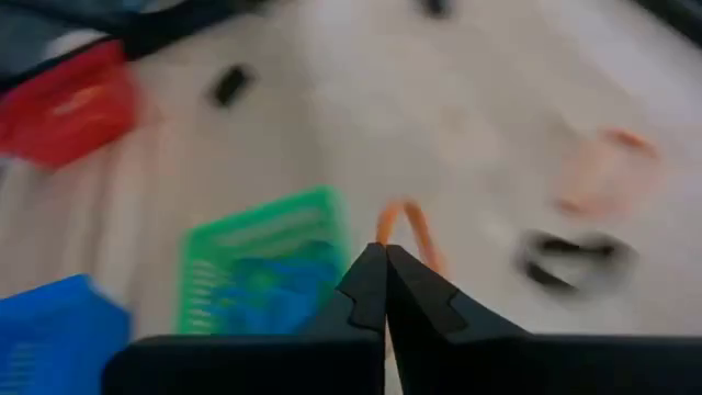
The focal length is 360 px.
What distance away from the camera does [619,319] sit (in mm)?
197

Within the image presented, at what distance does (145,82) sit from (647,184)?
553mm

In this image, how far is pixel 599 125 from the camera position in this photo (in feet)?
0.855

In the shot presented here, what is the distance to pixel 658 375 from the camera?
0.035 m

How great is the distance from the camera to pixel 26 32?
52.6 cm

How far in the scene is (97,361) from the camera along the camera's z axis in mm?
245

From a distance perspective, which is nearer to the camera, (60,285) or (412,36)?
(60,285)

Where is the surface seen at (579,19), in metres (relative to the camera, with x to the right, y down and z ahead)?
(0.208, -0.162, 0.320)

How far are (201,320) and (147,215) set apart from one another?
0.169 metres

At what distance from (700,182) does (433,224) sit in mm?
167

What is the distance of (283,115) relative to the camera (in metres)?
0.364

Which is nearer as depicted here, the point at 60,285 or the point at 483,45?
the point at 60,285

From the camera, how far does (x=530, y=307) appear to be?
0.212 meters

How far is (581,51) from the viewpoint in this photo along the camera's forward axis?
301mm

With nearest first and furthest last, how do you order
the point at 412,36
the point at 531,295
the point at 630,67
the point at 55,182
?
the point at 531,295 < the point at 630,67 < the point at 412,36 < the point at 55,182

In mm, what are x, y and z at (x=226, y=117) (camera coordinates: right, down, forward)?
(-137, -87, 389)

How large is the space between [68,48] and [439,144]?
604 millimetres
